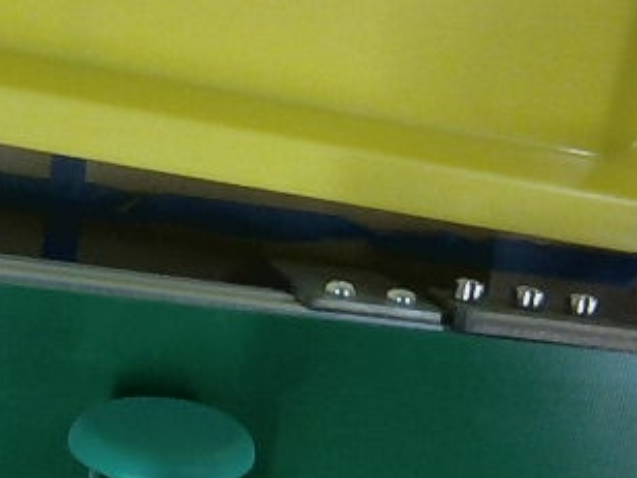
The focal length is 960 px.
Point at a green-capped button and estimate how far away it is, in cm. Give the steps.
Location: (158, 445)
Edge pixels: (71, 447), (253, 447)
Size in the image = 253 - 71 = 182 px
Real size ≈ 4.0 cm
Depth = focal length · real size / size in the image = 960 · 4.0 / 182 = 21.1 cm
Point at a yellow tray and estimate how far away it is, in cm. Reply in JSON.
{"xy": [544, 36], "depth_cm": 27.1}
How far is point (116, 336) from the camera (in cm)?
21.5
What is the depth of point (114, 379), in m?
0.22
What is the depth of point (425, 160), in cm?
25.2
